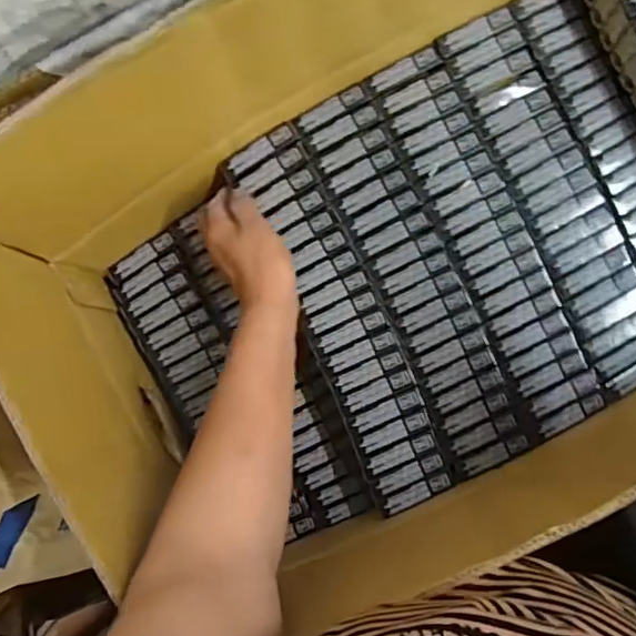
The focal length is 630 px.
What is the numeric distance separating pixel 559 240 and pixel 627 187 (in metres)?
0.076

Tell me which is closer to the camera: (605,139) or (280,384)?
(280,384)

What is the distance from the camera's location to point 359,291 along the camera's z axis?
558 millimetres

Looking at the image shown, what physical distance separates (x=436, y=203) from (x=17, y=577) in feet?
1.636

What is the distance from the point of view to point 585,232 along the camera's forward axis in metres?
0.539

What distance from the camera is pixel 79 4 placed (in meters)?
0.473

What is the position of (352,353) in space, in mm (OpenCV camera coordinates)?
(36, 35, 551)

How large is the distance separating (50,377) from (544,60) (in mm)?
472

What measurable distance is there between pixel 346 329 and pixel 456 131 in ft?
0.651

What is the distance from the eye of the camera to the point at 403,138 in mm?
564

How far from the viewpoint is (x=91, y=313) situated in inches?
23.17

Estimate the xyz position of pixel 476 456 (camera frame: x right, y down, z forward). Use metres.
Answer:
(0.145, 0.126, 0.534)

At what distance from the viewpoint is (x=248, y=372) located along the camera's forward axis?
17.87 inches

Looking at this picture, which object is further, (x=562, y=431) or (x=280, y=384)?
(x=562, y=431)

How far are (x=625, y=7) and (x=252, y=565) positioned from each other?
1.630ft

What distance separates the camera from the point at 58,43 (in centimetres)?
49.5

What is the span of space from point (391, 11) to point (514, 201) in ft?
0.589

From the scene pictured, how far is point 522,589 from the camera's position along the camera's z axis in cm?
36.1

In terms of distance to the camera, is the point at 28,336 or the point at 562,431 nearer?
the point at 28,336

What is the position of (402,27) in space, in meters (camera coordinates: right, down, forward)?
(0.075, -0.230, 0.532)

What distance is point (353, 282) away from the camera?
0.558 meters
